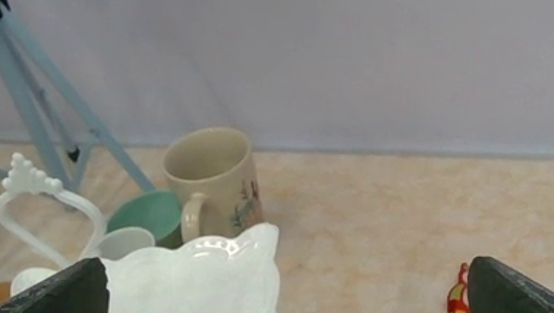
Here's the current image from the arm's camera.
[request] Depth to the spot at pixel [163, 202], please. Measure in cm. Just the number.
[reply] 71.3
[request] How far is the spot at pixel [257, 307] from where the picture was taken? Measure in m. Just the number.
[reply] 0.293
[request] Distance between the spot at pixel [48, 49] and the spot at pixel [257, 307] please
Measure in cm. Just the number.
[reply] 72.3
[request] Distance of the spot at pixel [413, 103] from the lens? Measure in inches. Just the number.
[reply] 31.2
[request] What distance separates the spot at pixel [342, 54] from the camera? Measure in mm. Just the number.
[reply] 780
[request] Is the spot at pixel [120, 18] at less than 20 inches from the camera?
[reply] no
